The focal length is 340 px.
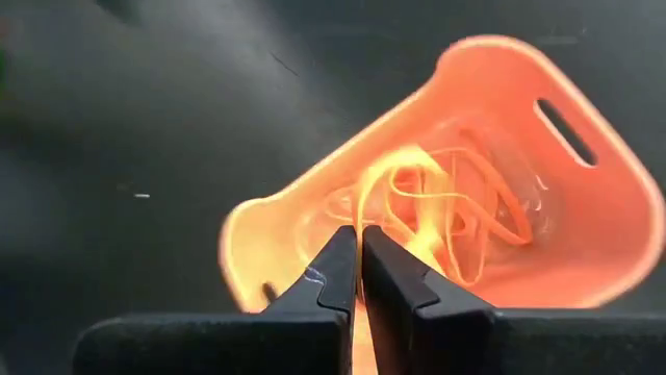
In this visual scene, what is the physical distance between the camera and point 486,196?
0.537ft

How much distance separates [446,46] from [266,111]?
0.115 meters

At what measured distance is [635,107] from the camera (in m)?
0.164

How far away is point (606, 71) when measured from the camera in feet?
0.552

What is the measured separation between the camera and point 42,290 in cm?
27.3

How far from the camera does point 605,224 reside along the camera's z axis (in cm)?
13.2

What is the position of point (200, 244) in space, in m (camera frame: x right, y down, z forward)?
(-0.089, 0.039, 0.231)

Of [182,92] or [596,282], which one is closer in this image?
[596,282]

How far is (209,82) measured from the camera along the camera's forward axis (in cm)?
23.4

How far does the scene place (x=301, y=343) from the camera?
0.034 meters

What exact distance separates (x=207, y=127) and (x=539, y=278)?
21.2 centimetres

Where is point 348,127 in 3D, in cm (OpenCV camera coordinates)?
(1.1, -3.6, 20.4)

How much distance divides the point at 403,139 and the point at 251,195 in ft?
0.343

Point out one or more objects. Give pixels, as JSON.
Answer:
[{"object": "orange rubber band", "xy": [387, 179]}]

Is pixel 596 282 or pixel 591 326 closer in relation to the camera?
pixel 591 326

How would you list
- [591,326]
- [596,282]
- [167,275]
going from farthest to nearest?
[167,275], [596,282], [591,326]

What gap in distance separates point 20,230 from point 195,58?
0.214 metres

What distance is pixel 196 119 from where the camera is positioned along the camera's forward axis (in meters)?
0.236
